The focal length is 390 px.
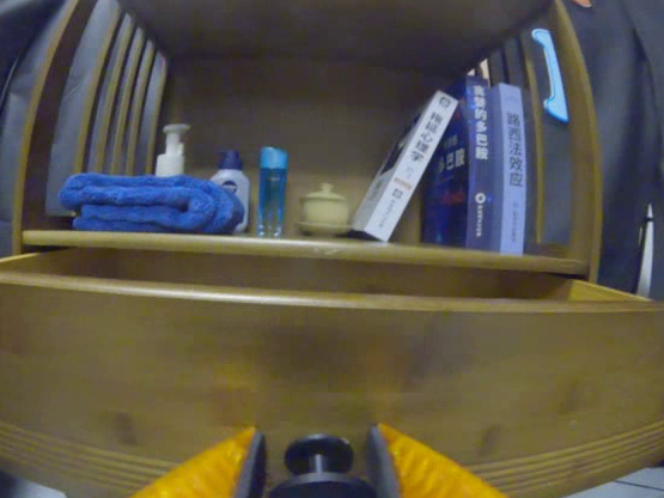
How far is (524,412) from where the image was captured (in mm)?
146

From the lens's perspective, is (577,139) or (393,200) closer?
(577,139)

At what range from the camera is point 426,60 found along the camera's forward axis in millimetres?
597

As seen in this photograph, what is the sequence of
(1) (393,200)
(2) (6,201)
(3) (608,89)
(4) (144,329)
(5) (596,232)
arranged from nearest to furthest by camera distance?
1. (4) (144,329)
2. (5) (596,232)
3. (1) (393,200)
4. (2) (6,201)
5. (3) (608,89)

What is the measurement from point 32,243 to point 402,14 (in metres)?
0.547

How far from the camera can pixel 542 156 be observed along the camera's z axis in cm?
41.2

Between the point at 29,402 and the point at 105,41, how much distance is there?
477mm

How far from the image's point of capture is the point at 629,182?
2.519 ft

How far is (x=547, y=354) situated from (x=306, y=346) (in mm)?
103

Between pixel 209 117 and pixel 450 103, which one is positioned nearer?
pixel 450 103

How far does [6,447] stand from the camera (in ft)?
0.405

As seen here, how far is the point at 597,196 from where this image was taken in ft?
1.029

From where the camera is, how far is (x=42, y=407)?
0.126 metres

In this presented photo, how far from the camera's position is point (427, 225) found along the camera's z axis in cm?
61.0

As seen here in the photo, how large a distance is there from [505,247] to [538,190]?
3.53 inches

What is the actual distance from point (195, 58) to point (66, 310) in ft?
2.143

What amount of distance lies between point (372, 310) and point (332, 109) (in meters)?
0.593

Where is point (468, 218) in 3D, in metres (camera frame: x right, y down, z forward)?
(0.170, -0.046, 0.468)

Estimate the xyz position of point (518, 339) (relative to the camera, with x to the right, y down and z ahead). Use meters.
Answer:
(0.076, 0.040, 0.143)

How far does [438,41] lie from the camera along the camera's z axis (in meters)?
0.519

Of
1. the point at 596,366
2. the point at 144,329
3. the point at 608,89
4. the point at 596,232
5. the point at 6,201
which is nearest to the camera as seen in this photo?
the point at 144,329

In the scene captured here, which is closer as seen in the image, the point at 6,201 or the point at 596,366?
the point at 596,366

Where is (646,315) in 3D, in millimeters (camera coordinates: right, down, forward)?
(162, 33, 150)
